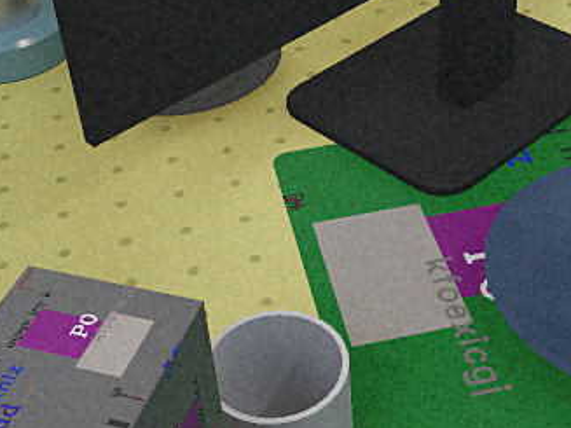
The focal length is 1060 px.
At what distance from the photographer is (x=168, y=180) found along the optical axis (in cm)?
73.3

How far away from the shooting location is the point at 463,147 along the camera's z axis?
0.72 m

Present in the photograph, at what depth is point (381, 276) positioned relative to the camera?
2.113 feet

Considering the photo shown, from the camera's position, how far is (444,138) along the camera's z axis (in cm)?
72.8
